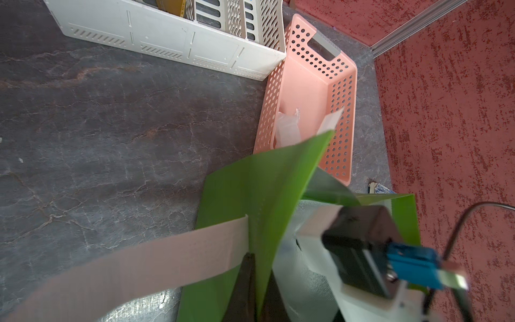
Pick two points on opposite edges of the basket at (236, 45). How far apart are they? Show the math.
Real size ≈ 31.4 cm
Opposite edges: (86, 40), (284, 40)
Size in the image = 284 - 86 = 198 px
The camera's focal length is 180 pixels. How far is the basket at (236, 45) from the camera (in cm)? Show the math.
Distance from the camera = focal length × real size / size in the image = 180 × 31.4 / 198 = 28.5 cm
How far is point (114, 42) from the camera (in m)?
0.270
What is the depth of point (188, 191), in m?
0.304
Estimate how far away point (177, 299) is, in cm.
27.0
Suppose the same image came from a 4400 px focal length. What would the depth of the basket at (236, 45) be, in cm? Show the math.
Distance from the camera = focal length × real size / size in the image = 4400 × 31.4 / 198 = 697.8 cm
